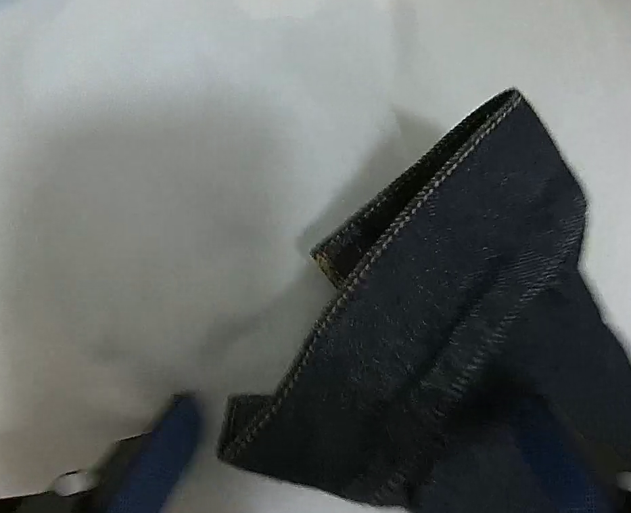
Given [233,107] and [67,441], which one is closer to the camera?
[67,441]

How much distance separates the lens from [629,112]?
6.90 inches

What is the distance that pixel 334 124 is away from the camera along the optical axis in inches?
5.78

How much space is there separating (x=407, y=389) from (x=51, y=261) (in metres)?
0.102

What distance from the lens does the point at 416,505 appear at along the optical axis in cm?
10.8

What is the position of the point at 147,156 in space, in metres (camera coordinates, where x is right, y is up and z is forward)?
(-0.054, 0.032, 0.121)

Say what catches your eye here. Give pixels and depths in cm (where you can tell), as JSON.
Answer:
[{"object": "leg hem", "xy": [446, 280]}, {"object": "white pillow", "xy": [88, 185], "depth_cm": 11.1}]

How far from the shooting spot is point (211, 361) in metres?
0.108

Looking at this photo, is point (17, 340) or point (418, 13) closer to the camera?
point (17, 340)

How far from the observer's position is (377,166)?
145 mm

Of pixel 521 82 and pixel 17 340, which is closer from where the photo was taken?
pixel 17 340

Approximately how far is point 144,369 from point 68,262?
3.7 cm

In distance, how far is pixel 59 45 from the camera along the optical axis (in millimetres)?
118

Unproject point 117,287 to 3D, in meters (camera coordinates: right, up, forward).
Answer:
(-0.055, -0.008, 0.106)

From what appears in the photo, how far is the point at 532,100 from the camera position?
0.557 ft

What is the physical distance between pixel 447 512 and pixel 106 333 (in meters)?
0.112

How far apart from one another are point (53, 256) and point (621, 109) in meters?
0.267

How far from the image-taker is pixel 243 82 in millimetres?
143
